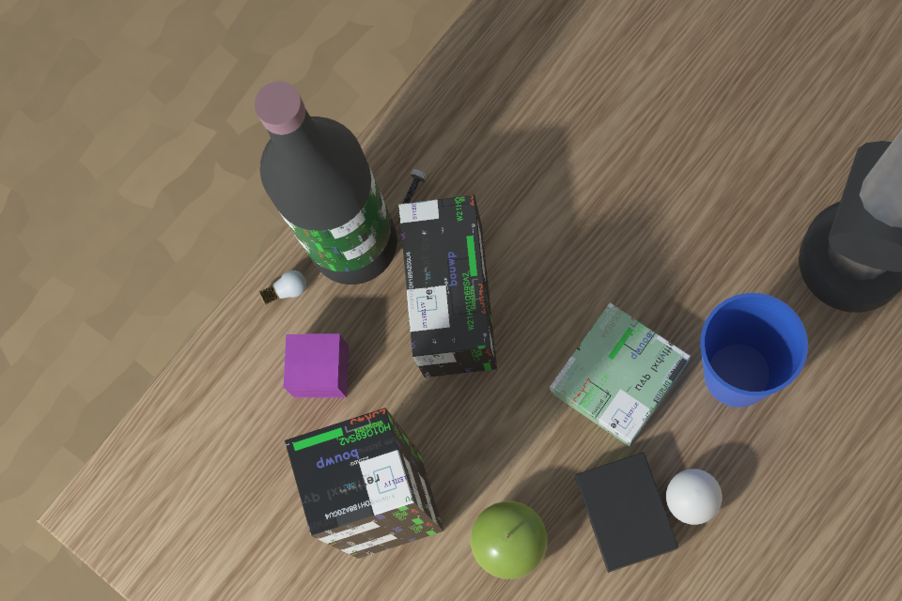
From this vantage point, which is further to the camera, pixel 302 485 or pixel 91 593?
pixel 91 593

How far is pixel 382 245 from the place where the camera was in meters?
1.122

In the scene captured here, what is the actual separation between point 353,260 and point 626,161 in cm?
25.2

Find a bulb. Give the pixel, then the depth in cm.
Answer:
(285, 287), 115.1 cm

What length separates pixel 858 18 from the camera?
1186 millimetres

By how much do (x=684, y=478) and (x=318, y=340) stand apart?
1.012ft

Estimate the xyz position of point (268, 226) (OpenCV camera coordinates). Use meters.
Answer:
(-0.273, -0.110, 2.064)

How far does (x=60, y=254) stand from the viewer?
2.084 metres

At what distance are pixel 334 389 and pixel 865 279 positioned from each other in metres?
0.430

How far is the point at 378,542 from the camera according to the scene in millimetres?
1048

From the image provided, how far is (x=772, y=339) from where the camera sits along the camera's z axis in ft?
3.527

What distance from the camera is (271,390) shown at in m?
1.150

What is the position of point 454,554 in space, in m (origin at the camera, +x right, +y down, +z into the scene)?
(0.003, 0.203, 1.101)

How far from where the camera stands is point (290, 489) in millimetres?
1127

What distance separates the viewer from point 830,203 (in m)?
1.146

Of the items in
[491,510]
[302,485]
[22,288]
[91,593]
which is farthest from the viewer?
[22,288]

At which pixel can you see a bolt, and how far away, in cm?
[414, 184], 117.4 cm

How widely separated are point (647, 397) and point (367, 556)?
0.843 ft

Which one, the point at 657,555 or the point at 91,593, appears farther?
the point at 91,593
